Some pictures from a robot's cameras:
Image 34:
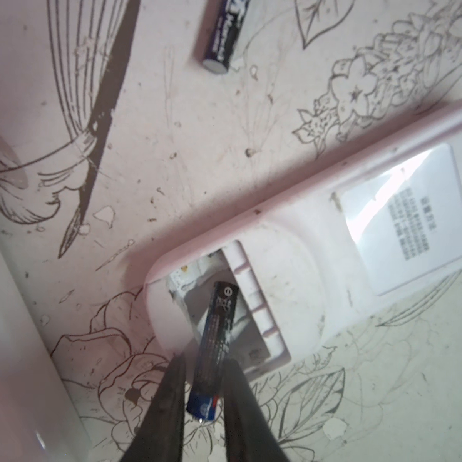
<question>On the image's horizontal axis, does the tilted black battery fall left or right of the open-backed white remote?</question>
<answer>left</answer>
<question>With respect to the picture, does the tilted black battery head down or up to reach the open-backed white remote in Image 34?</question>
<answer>up</answer>
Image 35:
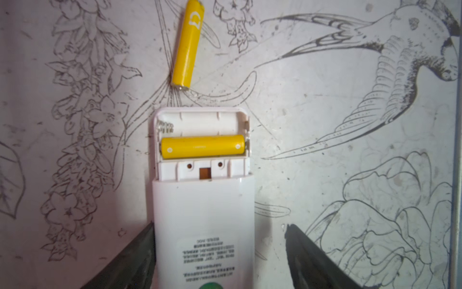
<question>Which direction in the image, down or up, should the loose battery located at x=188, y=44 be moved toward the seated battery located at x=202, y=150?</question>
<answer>down</answer>
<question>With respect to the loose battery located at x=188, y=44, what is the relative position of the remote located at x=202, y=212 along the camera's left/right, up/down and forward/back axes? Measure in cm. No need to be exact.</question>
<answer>right: 1, down: 8 and back: 0</answer>
